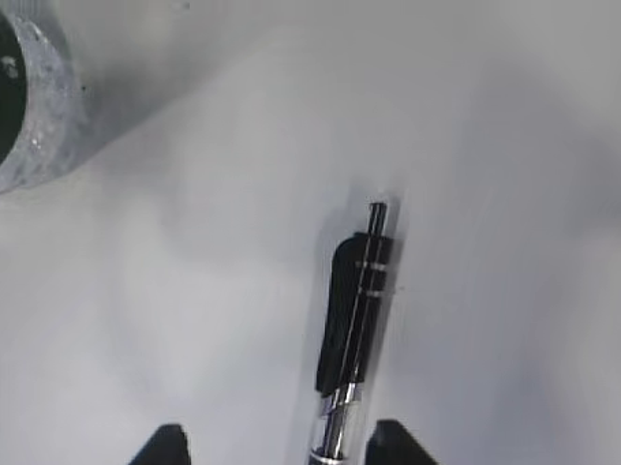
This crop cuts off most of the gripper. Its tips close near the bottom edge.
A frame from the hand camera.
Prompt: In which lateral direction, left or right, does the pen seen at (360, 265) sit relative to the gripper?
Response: right

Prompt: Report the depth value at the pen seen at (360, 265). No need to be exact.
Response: about 187 mm

